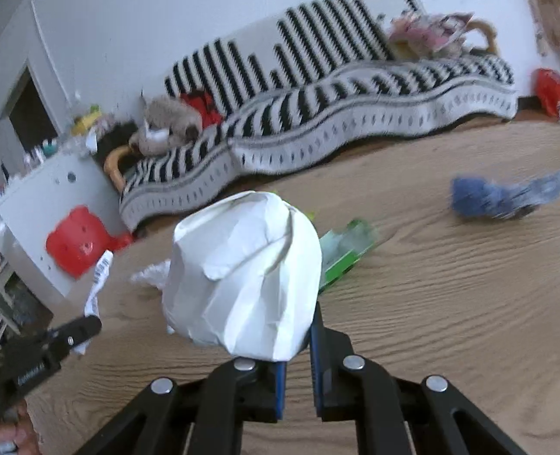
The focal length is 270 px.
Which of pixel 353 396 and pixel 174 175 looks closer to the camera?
pixel 353 396

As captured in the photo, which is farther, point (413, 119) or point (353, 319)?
point (413, 119)

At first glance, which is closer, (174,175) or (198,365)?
(198,365)

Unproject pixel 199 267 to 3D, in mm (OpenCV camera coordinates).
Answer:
(-27, 13, 84)

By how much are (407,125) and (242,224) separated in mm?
809

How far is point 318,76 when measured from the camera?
1.10 meters

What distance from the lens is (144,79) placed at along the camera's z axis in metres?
1.31

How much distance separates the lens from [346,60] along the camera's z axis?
3.450ft

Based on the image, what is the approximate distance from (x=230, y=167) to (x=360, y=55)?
0.83 metres

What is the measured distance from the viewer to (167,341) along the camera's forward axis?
241 mm

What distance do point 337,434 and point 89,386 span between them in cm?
31.2

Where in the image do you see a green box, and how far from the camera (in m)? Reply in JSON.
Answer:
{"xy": [347, 249], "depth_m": 0.194}

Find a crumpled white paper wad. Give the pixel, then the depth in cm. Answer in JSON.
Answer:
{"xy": [243, 277], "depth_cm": 8.3}

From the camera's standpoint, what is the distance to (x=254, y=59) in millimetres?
1137

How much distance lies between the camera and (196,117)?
1.02 m

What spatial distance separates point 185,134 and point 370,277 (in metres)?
1.00

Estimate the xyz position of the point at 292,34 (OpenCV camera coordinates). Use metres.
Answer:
(0.043, -0.963, 1.064)

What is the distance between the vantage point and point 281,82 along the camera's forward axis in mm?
1144

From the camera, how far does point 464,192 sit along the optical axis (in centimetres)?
19.0
